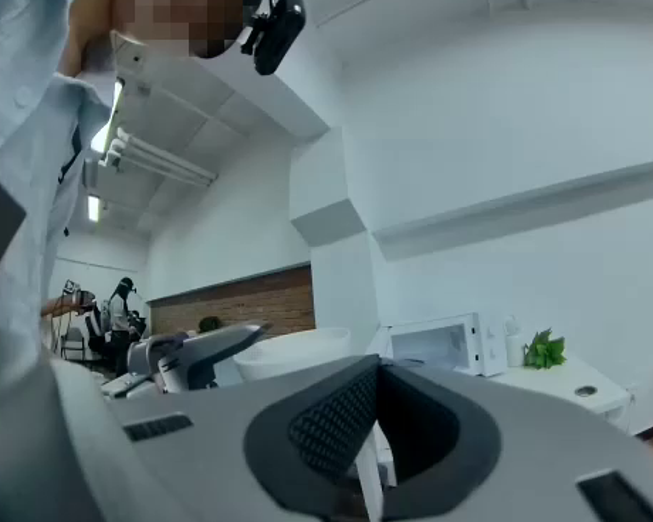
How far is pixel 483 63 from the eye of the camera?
754 mm

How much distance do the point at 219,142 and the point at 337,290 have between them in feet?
7.83

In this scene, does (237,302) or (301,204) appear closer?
(301,204)

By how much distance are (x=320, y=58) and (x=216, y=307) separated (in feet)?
8.05

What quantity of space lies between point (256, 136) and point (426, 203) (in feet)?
6.60

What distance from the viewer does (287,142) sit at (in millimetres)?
1735

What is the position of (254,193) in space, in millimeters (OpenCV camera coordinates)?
(-653, -589, 1880)

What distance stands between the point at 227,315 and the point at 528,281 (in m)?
2.43

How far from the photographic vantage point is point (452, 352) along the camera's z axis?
79.5 cm

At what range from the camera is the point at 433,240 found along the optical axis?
3.344 feet

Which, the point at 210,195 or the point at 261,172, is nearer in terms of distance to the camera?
the point at 261,172

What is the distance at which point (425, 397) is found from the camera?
0.214ft

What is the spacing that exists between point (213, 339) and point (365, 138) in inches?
52.89

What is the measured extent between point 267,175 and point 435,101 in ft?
4.70

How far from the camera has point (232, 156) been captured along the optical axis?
2360 millimetres

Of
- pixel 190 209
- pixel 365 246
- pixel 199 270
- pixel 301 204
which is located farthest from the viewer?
pixel 190 209

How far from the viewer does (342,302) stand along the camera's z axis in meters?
1.10

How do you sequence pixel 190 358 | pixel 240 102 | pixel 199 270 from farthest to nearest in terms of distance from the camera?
pixel 199 270
pixel 240 102
pixel 190 358

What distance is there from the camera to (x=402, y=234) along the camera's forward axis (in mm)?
1131

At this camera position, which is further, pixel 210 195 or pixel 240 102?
pixel 210 195

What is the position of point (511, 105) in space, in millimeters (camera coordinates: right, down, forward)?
(902, -809, 666)

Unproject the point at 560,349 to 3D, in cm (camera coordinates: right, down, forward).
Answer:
(78.8, 33.9, 44.3)

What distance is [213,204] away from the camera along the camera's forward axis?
239.0 cm
